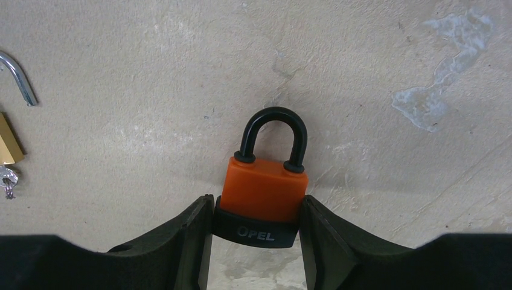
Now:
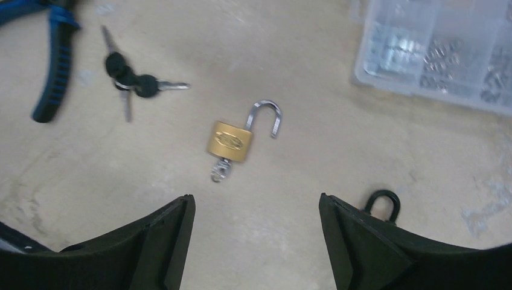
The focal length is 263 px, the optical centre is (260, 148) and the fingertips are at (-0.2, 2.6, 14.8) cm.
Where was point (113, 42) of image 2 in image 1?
out of view
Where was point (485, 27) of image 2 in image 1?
out of view
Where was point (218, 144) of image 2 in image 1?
out of view
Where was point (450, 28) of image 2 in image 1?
out of view
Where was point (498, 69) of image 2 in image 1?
out of view
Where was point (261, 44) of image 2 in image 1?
out of view
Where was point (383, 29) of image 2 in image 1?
out of view
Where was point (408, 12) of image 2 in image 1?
out of view
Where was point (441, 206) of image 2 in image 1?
[354, 103]
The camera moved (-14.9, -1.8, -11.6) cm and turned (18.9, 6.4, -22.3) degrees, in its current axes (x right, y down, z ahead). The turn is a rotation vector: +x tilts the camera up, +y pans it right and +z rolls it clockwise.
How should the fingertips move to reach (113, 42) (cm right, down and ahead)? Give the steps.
Same point in image 1: out of view, so can't triangulate
Depth by eye ≈ 25.9 cm
Right of the camera ≈ -14.7 cm
Down from the camera ≈ -10.6 cm
Offset = (right, down, depth) - fingertips = (-14.7, -10.6, 25.9) - (-0.2, 2.6, 14.8) = (-14.5, -13.2, 11.1) cm
If I closed now, would that point be between the fingertips? no
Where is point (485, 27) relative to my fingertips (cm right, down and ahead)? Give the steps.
Same point in image 1: out of view, so can't triangulate
Depth by eye ≈ 21.0 cm
Right of the camera ≈ 18.2 cm
Down from the camera ≈ -9.8 cm
Offset = (right, down, depth) - fingertips = (18.2, -9.8, 21.0) - (-0.2, 2.6, 14.8) = (18.4, -12.4, 6.2) cm
If I closed now, would that point be between the fingertips? no
